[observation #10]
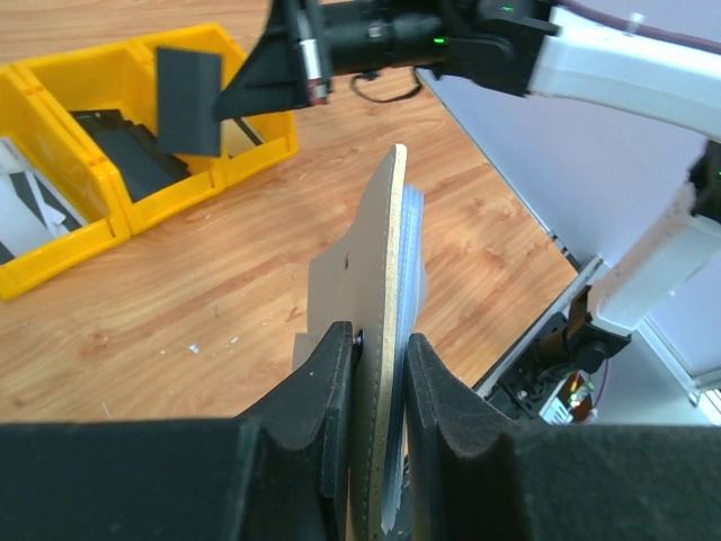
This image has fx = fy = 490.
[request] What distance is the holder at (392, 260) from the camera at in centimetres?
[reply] It's 13 cm away.
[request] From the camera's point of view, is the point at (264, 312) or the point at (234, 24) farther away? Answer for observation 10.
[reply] The point at (234, 24), it's more distant.
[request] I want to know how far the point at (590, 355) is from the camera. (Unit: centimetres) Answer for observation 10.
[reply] Around 59 cm.
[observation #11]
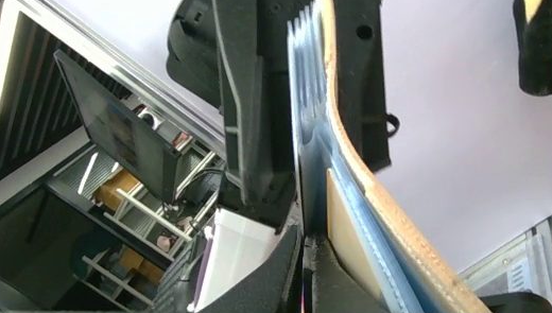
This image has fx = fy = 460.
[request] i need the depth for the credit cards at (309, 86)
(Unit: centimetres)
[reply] It's roughly 13 cm from the lens.
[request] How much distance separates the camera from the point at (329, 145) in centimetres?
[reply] It's about 12 cm away.
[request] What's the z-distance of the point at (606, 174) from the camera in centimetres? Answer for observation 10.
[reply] It's about 83 cm away.
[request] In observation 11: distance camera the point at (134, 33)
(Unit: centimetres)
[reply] The camera is 73 cm from the point at (134, 33).
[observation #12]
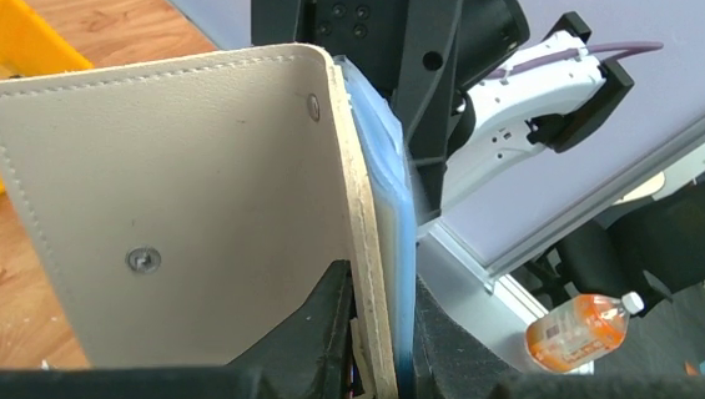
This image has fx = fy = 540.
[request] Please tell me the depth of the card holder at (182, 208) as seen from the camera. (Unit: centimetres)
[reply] The card holder at (182, 208) sits about 15 cm away.
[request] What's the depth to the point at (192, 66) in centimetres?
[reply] Close to 14 cm.
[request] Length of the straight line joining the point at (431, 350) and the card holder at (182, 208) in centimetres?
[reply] Estimated: 9 cm.
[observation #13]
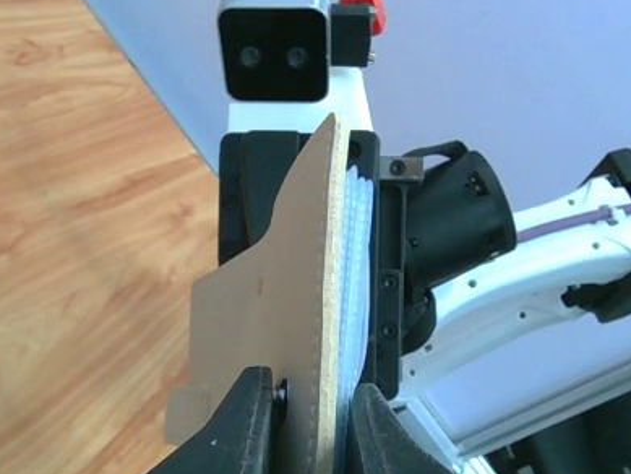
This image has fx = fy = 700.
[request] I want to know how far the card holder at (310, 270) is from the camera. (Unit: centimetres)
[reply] About 13 cm.
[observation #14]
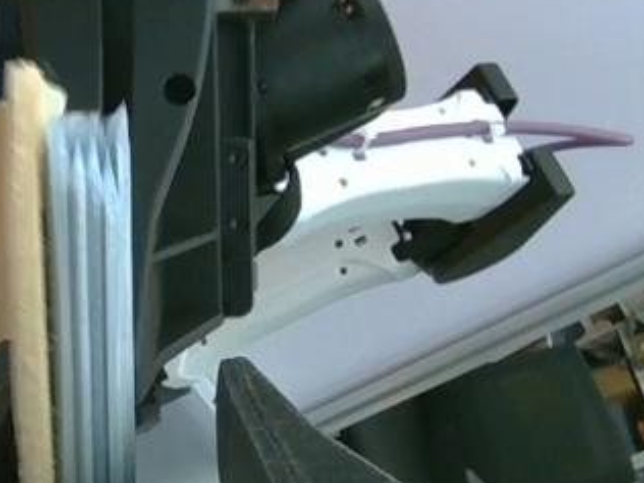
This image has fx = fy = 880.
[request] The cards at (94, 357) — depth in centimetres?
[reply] I'd estimate 11 cm.
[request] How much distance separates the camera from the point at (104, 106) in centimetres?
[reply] Depth: 21 cm.
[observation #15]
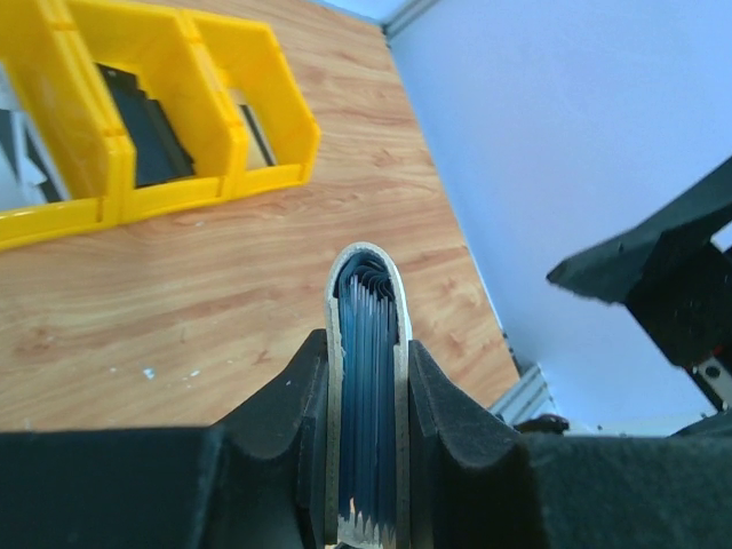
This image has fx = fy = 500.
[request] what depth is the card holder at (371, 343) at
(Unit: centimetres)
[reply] 11 cm or so.
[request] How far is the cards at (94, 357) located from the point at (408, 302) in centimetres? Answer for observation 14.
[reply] About 86 cm, straight-line.
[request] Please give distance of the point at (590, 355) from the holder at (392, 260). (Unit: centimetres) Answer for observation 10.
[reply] Estimated: 55 cm.
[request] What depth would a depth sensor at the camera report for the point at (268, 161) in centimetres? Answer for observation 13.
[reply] I'd estimate 26 cm.
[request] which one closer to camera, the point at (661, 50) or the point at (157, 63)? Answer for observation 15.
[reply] The point at (157, 63) is in front.
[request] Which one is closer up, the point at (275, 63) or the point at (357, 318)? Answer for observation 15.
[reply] The point at (357, 318), it seems.
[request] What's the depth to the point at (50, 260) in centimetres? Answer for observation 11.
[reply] Around 455 cm.
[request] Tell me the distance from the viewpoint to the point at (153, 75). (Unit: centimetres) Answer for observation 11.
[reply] Looks like 76 cm.
